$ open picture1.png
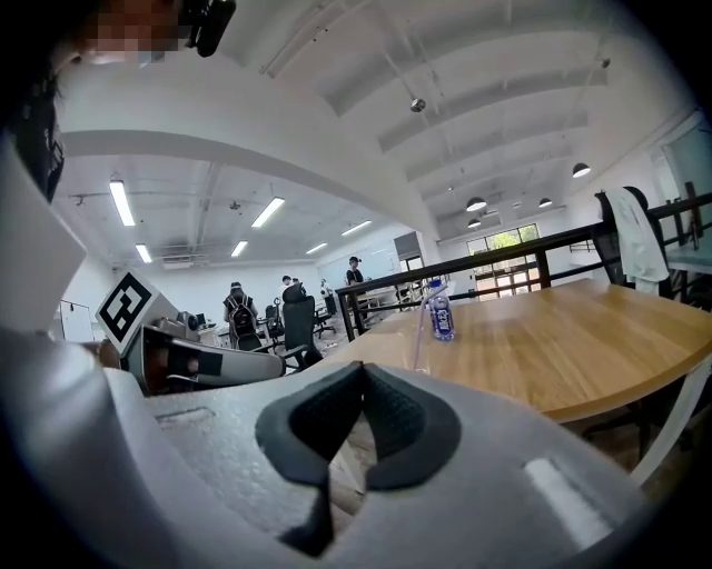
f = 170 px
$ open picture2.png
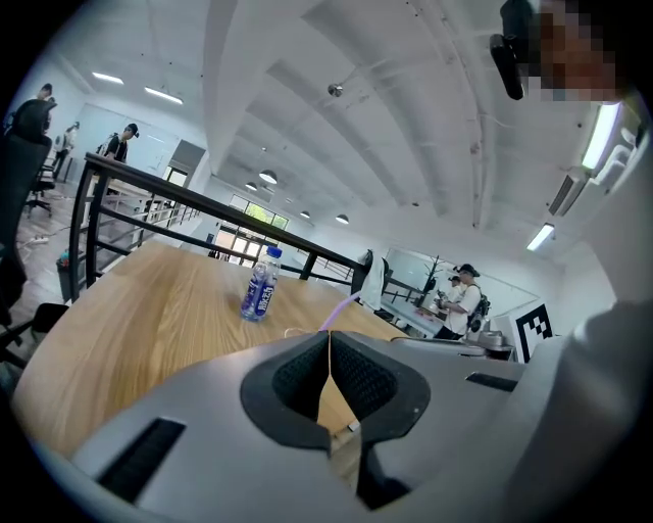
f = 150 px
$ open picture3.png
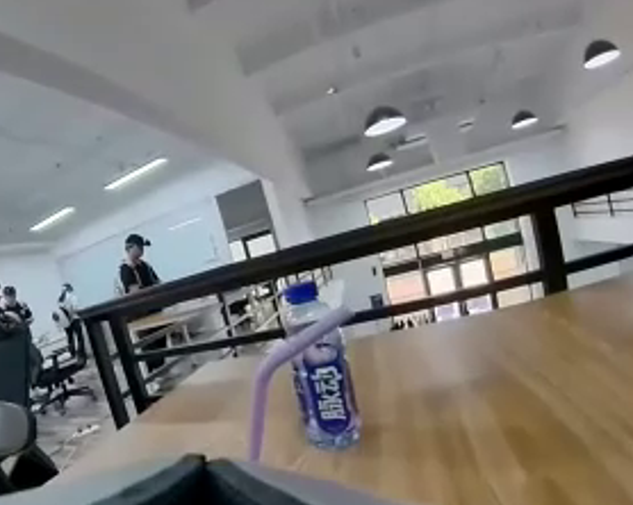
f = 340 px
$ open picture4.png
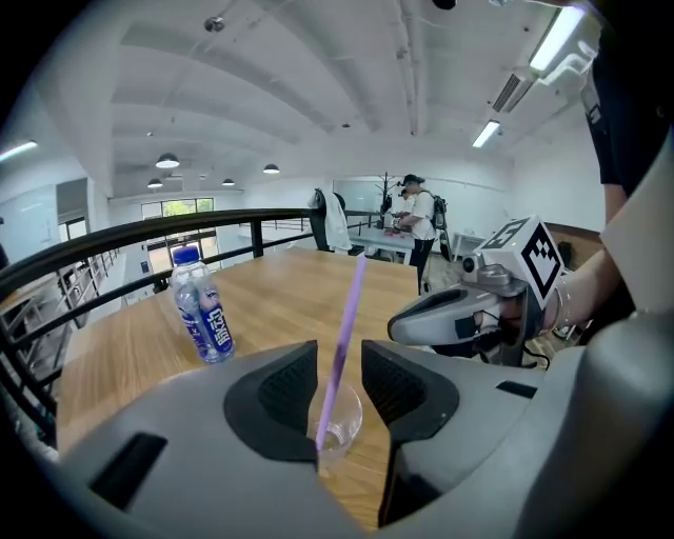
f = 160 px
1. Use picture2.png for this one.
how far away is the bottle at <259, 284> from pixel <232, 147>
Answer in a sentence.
The real-world distance between pixel <232, 147> and the bottle at <259, 284> is approximately 6.98 metres.
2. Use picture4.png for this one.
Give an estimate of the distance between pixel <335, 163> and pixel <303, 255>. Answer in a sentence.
Measured in 3D, the distance from pixel <335, 163> to pixel <303, 255> is 5.26 metres.
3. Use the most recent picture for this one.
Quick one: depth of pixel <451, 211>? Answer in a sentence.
From where the picture was taken, pixel <451, 211> is about 4.20 metres away.
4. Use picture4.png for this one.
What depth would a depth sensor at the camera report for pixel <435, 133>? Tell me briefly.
The picture puts pixel <435, 133> at a depth of 3.47 metres.
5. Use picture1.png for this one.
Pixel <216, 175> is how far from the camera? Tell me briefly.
Pixel <216, 175> appears at a camera distance of 2.23 metres.
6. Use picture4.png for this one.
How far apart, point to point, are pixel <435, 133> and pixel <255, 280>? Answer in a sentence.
Measured point to point, pixel <435, 133> and pixel <255, 280> are 5.94 metres apart.
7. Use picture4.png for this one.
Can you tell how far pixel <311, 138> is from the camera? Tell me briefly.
Measured from the camera, pixel <311, 138> is 4.67 metres away.
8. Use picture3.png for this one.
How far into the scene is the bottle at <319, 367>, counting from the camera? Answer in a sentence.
Seen from the camera, the bottle at <319, 367> lies at a depth of 0.40 metres.
